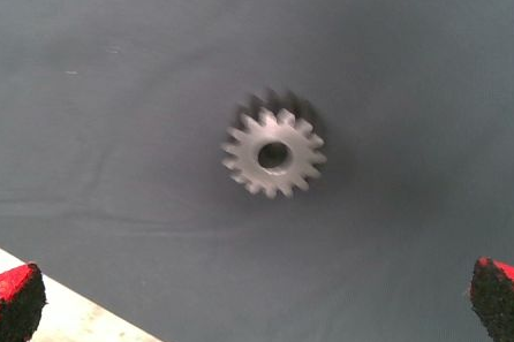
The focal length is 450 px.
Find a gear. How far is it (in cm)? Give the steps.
Location: (274, 145)
Endpoints: (227, 152), (323, 145)
Apparent size = √((323 − 227)² + (152 − 145)²) = 96 px
True size ≈ 4.0 cm
Depth = focal length × true size ÷ apparent size = 450 × 4.0 ÷ 96 = 18.8 cm
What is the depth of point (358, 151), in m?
0.206
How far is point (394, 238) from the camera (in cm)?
23.0
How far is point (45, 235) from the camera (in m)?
0.256
